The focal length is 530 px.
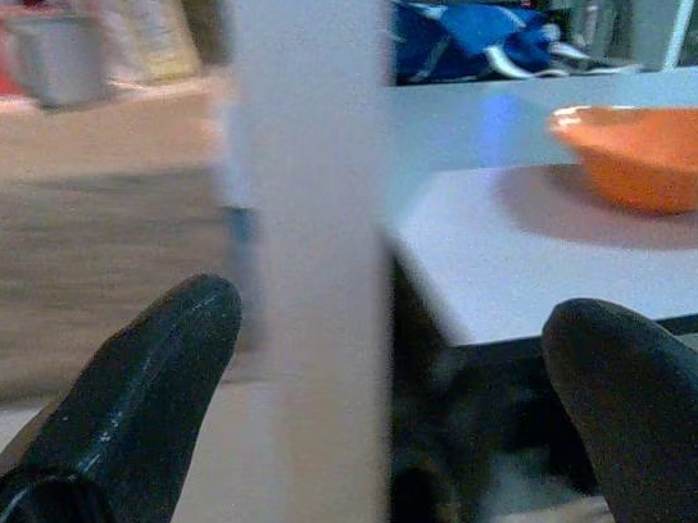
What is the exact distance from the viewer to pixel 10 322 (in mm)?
358

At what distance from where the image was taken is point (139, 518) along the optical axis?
65 millimetres

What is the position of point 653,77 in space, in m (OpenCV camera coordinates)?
(0.547, -0.330, 0.934)

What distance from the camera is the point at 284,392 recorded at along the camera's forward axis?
430mm

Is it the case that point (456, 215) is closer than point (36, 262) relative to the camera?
No

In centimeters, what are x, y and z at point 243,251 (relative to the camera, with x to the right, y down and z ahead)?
(-7.2, -0.6, 35.6)

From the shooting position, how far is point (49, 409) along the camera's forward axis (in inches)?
2.48

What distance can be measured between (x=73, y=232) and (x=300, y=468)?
29.5 centimetres

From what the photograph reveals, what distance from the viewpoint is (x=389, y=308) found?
40.6cm

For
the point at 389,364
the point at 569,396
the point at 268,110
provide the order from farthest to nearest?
1. the point at 389,364
2. the point at 268,110
3. the point at 569,396

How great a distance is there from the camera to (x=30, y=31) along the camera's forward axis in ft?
1.540

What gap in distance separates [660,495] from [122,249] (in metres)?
0.336

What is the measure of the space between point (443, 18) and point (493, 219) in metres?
0.695

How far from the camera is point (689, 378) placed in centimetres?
6.8

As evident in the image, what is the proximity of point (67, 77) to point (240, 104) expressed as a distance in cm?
28.2

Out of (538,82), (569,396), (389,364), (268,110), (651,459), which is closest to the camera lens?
(651,459)

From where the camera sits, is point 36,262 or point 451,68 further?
point 451,68

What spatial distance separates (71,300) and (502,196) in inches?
14.12

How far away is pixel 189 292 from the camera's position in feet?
0.295

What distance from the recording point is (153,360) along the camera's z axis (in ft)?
0.229

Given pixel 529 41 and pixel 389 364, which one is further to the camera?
pixel 529 41

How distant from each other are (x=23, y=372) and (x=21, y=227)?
0.123 metres

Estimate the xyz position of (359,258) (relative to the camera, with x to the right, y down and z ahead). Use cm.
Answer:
(0.8, -0.2, 37.0)
